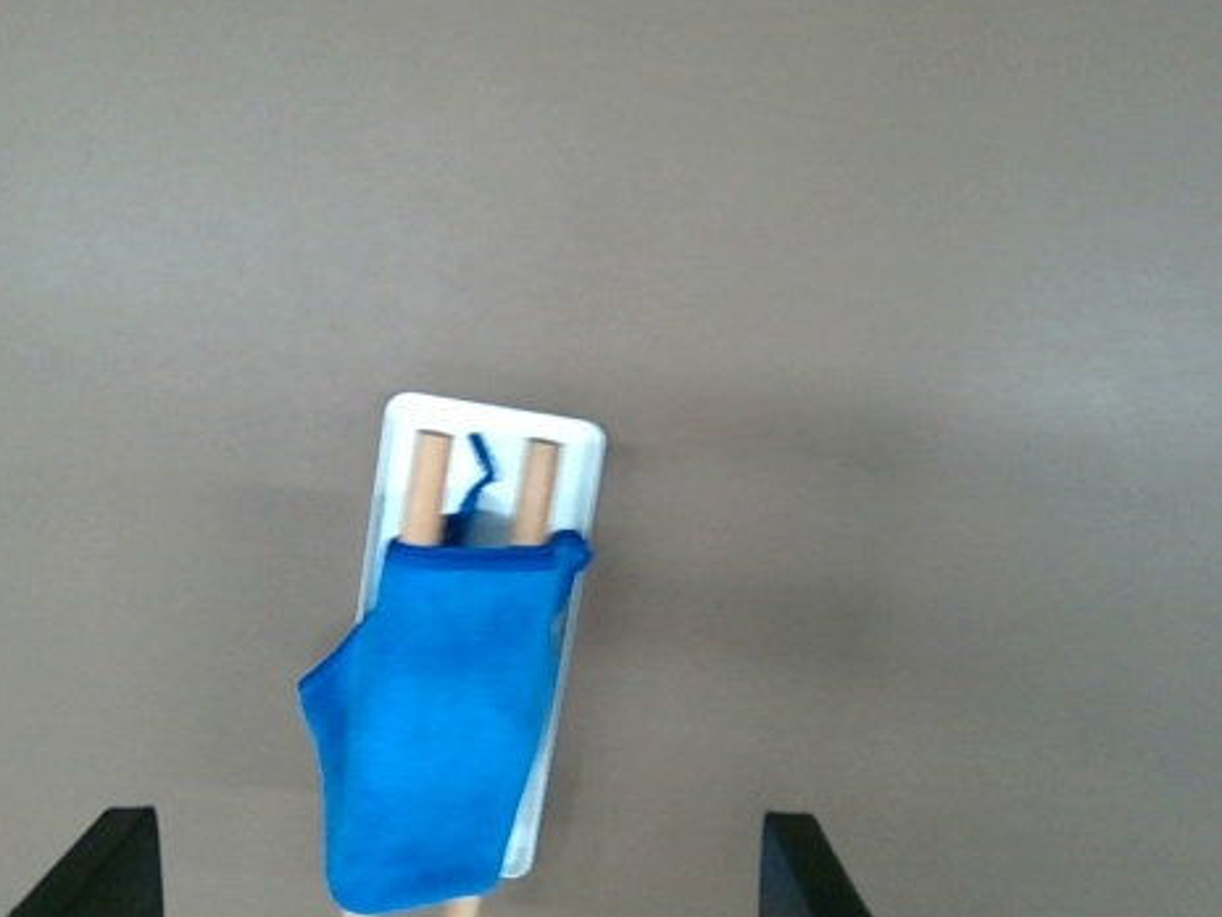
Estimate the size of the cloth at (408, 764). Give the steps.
Physical span ≈ 15.1 cm
Edges: (371, 913), (462, 550)
Span in the image = sqrt((462 - 371)^2 + (913 - 550)^2) = 374 px
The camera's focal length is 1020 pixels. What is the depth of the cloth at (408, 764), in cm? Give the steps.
Distance = focal length * physical span / span in the image = 1020 * 15.1 / 374 = 41.2 cm
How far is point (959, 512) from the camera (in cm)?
51.1
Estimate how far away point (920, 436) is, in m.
0.51
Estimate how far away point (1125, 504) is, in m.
0.51
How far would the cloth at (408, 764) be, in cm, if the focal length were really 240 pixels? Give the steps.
Distance = focal length * physical span / span in the image = 240 * 15.1 / 374 = 9.7 cm
